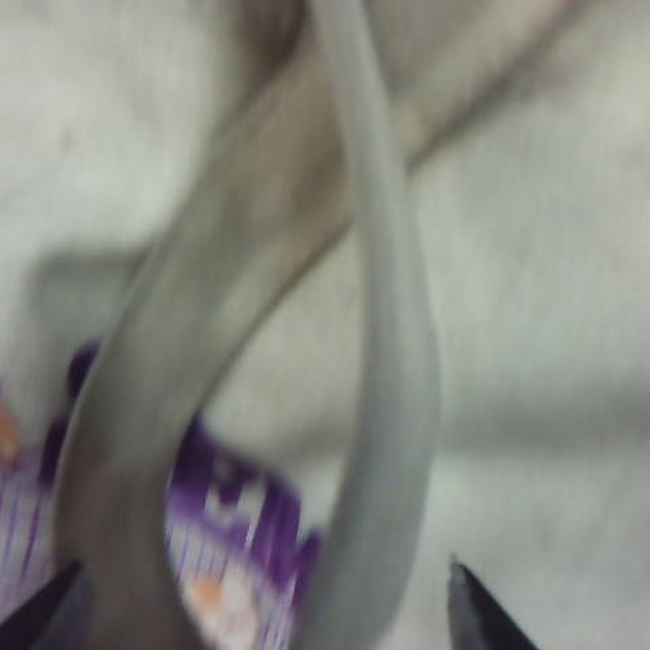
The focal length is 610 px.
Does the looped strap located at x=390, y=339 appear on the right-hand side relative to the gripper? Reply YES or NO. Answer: YES.
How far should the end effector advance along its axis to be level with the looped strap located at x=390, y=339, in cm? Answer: 5.6 cm.
